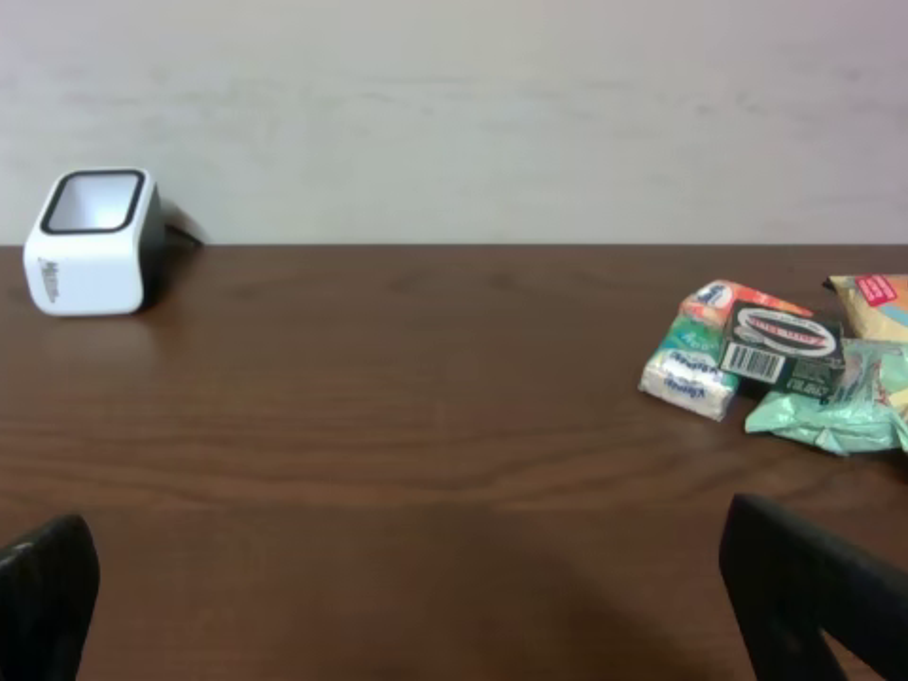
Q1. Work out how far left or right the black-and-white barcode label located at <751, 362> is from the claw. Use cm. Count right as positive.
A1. +21.4

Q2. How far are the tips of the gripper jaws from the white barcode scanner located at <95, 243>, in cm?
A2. 44.6

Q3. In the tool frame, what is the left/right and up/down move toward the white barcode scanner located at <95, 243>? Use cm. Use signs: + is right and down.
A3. (-23.0, +5.6)

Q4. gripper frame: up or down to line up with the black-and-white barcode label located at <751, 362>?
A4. down

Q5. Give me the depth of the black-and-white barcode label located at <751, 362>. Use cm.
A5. 37.0

